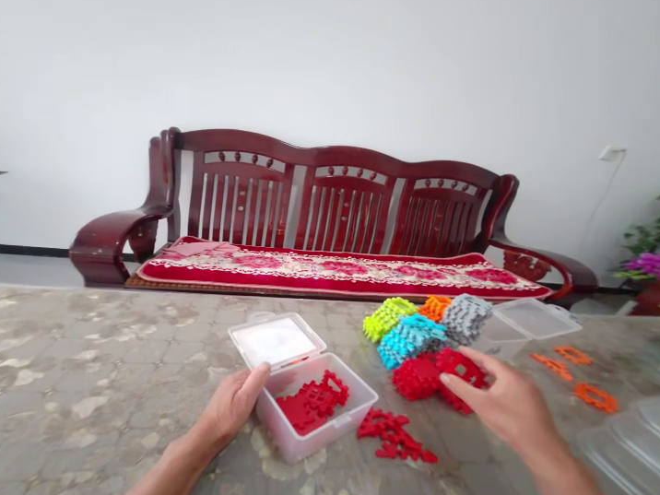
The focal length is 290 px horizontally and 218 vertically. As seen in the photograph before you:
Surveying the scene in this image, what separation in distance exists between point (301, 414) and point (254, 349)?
4.75 inches

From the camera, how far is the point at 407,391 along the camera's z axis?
438 millimetres

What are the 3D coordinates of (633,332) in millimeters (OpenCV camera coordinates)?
(833, 314, 847)

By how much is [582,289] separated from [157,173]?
5.992 ft

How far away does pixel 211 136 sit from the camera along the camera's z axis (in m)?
1.215

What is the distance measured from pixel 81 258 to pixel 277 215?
78.4cm

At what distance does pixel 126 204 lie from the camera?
1395mm

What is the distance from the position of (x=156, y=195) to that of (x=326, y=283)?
2.912 ft

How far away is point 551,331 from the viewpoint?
57.2cm

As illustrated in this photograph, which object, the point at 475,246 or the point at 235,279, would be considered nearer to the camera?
the point at 235,279

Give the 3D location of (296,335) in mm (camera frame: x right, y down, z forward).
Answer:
(-52, 180, 438)

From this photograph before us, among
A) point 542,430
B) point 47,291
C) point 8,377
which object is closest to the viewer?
point 542,430

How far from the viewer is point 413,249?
157.9 centimetres

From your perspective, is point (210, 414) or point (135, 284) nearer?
point (210, 414)

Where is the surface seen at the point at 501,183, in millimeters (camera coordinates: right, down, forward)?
(856, -425, 1538)

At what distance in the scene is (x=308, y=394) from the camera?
1.317 ft

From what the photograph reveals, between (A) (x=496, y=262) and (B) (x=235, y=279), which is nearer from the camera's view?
(B) (x=235, y=279)

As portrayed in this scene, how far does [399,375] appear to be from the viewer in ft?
1.511

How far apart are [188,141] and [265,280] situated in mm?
858

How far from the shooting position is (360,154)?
1.391 meters

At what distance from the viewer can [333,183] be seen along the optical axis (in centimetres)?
140.4

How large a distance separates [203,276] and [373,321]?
24.52 inches

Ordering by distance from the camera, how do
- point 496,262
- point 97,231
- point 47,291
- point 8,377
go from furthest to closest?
point 496,262 > point 97,231 > point 47,291 > point 8,377
